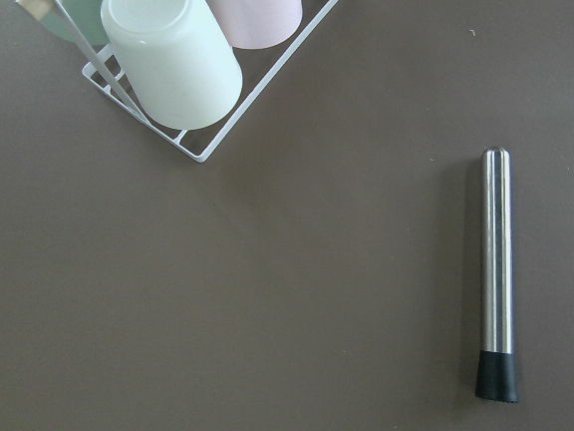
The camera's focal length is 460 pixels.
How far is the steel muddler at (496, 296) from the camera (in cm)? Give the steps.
True size ≈ 20.7 cm
Edges: (496, 149), (496, 400)
Size in the image = 400 − 149 = 251 px
Depth = focal length × true size / size in the image = 460 × 20.7 / 251 = 37.9 cm
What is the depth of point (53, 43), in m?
0.415
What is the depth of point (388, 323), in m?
0.379
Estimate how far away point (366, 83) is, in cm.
42.8
